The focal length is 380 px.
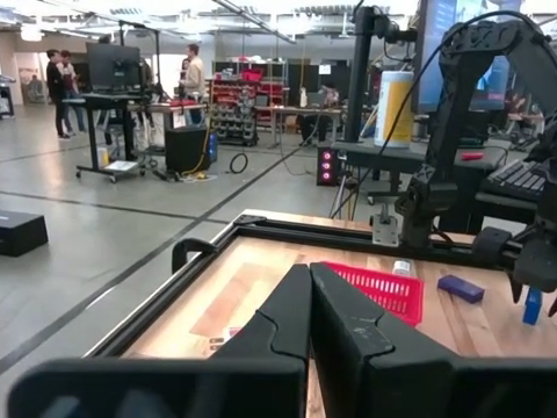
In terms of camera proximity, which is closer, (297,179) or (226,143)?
(297,179)

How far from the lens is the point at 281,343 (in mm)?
62

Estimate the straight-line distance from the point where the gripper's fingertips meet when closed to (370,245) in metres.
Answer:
0.657

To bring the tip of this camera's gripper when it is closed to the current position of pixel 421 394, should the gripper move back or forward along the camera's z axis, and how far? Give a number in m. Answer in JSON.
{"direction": "back", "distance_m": 0.067}

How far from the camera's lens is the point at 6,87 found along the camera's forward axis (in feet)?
16.564

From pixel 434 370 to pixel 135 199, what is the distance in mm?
3794

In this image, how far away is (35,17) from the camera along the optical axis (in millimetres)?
4912

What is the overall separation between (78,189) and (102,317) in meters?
2.334

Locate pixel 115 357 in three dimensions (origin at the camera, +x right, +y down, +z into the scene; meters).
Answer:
(-0.189, 0.171, 0.428)

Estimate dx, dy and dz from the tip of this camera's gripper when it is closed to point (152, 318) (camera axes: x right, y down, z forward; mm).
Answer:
(-179, 127, 391)

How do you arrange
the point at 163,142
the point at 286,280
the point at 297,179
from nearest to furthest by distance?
the point at 286,280
the point at 297,179
the point at 163,142

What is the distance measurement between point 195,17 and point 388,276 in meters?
5.489

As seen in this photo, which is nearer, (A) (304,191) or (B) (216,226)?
(B) (216,226)

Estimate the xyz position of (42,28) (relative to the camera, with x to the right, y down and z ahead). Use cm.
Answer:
(-315.4, -240.8, 494.8)

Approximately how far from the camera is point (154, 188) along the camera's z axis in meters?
3.916

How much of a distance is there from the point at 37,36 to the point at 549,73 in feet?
20.266

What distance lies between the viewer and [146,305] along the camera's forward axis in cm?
51.0

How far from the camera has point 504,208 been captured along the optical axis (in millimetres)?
926

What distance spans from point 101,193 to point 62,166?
1280 mm

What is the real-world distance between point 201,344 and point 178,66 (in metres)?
5.357

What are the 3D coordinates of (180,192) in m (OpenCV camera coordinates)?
(-1.003, -0.171, 3.828)

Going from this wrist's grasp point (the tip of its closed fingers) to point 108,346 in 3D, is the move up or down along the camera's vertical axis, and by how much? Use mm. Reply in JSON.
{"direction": "down", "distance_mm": 139}

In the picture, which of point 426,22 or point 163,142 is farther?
point 163,142

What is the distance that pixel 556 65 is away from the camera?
1.510 ft

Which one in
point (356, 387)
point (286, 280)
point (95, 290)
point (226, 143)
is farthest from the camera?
point (226, 143)

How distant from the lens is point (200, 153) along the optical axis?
4331 millimetres

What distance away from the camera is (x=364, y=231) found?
809mm
